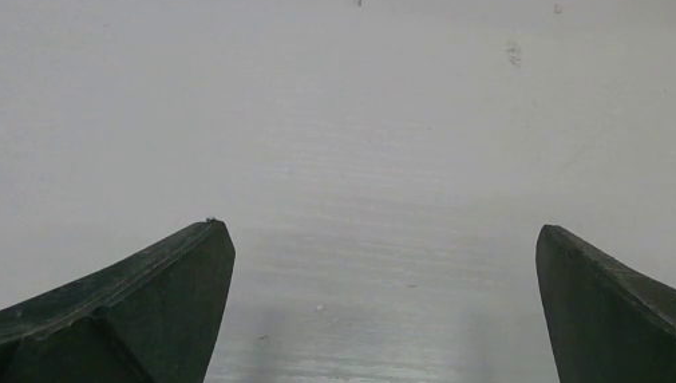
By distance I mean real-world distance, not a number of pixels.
spatial distance the spot at (x=208, y=74) to the spot at (x=200, y=351): 0.142 meters
camera depth of the spot at (x=660, y=308): 0.084 meters
the spot at (x=80, y=12) distance from the spot at (x=660, y=308): 0.259 meters
sensor-to-spot at (x=80, y=12) distance: 0.263 meters
closer: the spot at (x=455, y=110) or the spot at (x=200, y=351): the spot at (x=200, y=351)
the spot at (x=208, y=74) range from camera: 0.245 meters
